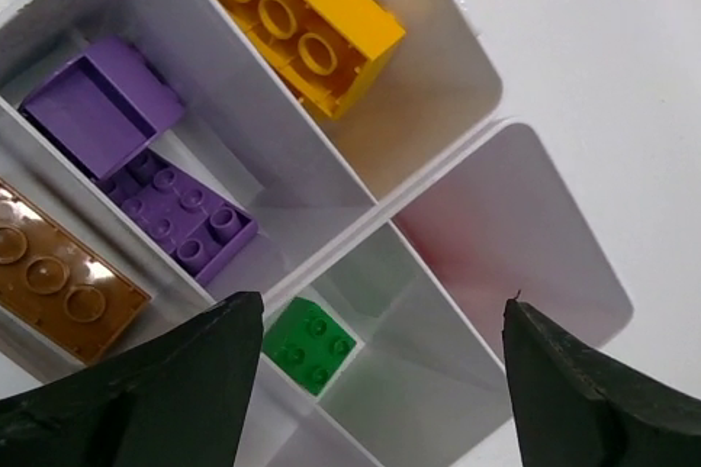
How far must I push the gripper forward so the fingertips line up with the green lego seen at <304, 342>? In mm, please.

around 45 mm

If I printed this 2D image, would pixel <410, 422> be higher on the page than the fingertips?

no

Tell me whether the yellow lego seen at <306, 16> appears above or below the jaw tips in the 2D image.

above

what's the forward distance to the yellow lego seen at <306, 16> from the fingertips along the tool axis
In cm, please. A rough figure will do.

around 8 cm

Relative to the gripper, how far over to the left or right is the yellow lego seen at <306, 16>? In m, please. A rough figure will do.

0.02 m to the left

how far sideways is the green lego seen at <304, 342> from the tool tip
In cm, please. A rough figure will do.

4 cm to the left

